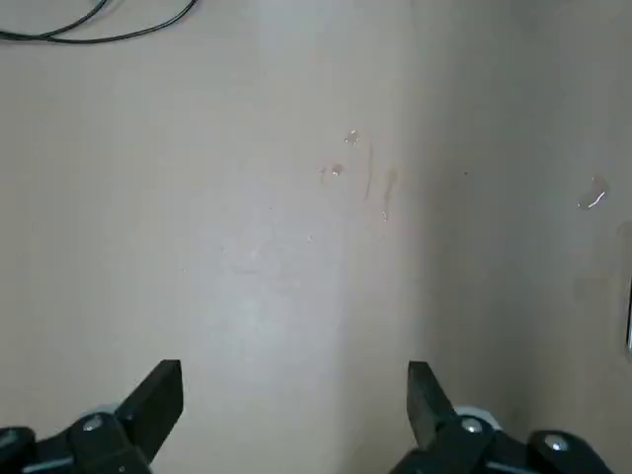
Operator: Report the depth value at the point at (475,355).
A) 23.8 inches
B) 12.4 inches
Robot: A
Operator: So how far away from us is the point at (53,458) in this picture?
A) 3.6 inches
B) 5.7 inches
Robot: A
Operator: what is distance of the point at (165,55) to the camera
A) 46.2 inches
B) 23.0 inches
C) 11.4 inches
Robot: B
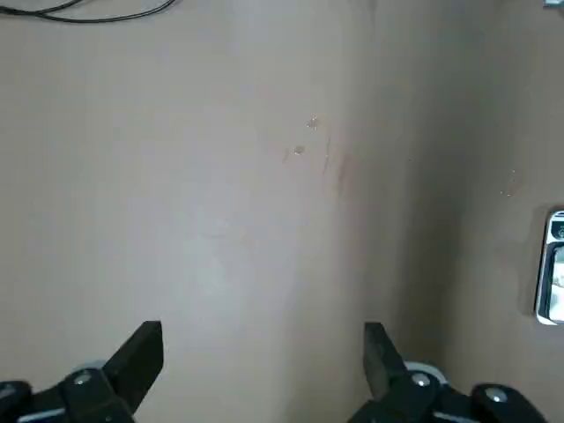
Operator: Report the depth value at the point at (256,206).
A) 39.5 inches
B) 24.1 inches
C) 14.7 inches
D) 64.7 inches
Robot: B
Operator: So how far away from us is the point at (295,229) in this picture?
A) 38.8 inches
B) 24.2 inches
Robot: B
Operator: what is distance of the point at (437,105) to the camera
A) 22.8 inches
B) 12.4 inches
Robot: A
